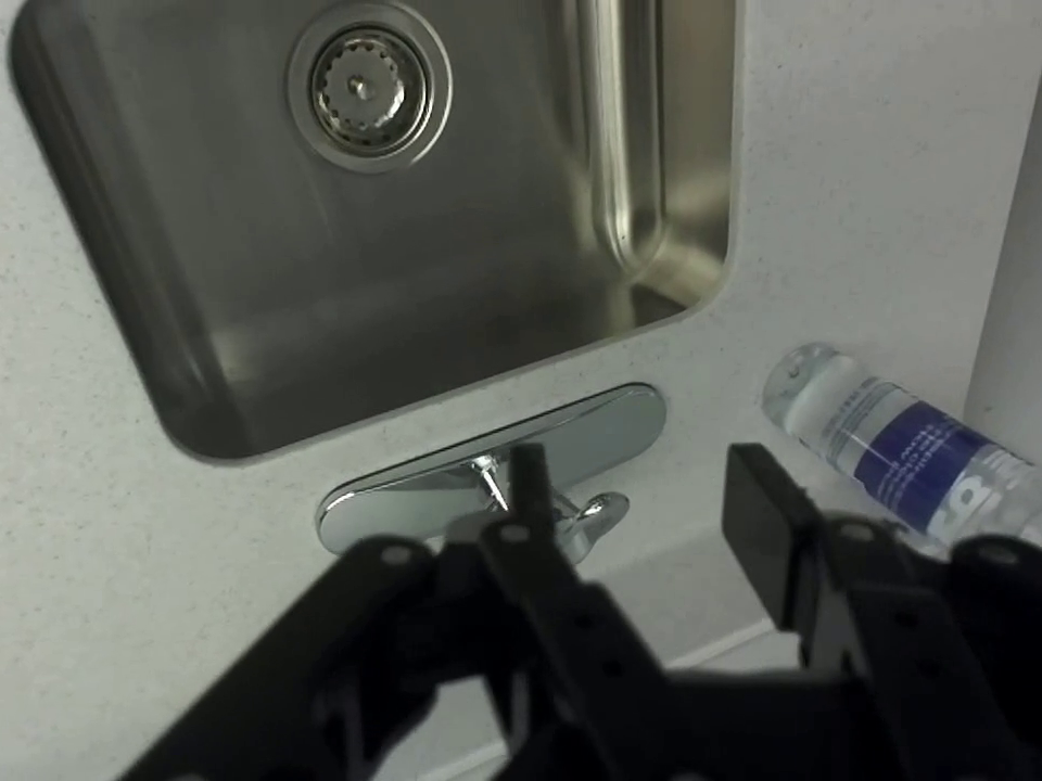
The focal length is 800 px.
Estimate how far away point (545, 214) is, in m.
0.644
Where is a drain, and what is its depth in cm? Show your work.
Pixel: (370, 66)
Opposite edges: (288, 87), (450, 87)
Size in pixels = 450 − 288 = 162 px
True size ≈ 11.6 cm
Distance from the camera = focal length × true size / size in pixels = 800 × 11.6 / 162 = 57.3 cm
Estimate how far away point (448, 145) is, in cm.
59.7
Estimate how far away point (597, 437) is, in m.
0.561
